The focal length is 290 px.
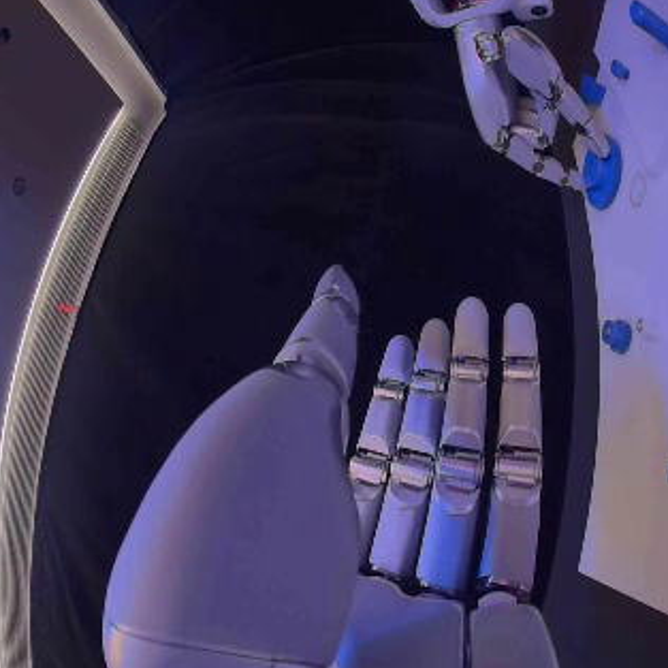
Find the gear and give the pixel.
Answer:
(600, 173)

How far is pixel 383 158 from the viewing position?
2.637ft

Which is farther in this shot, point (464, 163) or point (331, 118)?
point (331, 118)

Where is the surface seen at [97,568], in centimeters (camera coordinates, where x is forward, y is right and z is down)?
(54.7, -69.4, 51.9)

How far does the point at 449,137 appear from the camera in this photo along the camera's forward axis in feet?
2.60

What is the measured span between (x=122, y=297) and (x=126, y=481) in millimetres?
522

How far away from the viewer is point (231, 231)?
2.711 ft

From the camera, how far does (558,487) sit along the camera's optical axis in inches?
17.38

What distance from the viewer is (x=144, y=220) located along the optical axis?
98.1 centimetres

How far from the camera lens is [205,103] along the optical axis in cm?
120.6

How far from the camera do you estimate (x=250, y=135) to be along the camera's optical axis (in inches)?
38.86

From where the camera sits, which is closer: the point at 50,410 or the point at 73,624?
the point at 73,624

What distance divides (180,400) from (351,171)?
2.234 ft

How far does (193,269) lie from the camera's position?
31.97 inches

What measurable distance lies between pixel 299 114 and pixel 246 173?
0.28 m

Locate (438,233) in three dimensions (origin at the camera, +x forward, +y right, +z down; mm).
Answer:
(682, 252, -200)

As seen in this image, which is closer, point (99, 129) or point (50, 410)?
point (50, 410)

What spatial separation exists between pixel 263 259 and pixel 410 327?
0.40 metres
